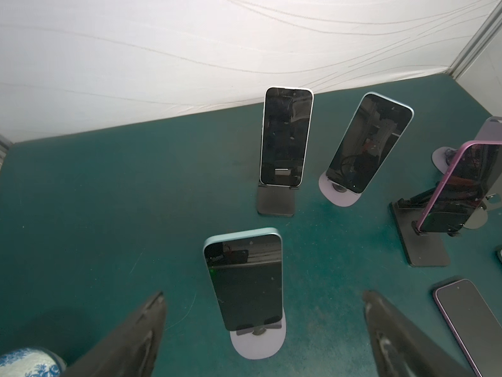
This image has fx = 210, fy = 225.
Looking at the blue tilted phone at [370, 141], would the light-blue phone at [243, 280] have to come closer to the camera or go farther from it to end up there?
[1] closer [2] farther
2
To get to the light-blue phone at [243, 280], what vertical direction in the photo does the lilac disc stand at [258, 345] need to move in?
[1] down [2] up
2
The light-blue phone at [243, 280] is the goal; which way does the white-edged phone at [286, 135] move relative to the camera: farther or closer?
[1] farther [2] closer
2
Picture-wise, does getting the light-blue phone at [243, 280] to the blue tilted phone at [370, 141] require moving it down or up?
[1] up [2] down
1
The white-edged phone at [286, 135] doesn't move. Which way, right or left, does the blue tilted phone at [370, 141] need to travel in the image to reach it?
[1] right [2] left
2
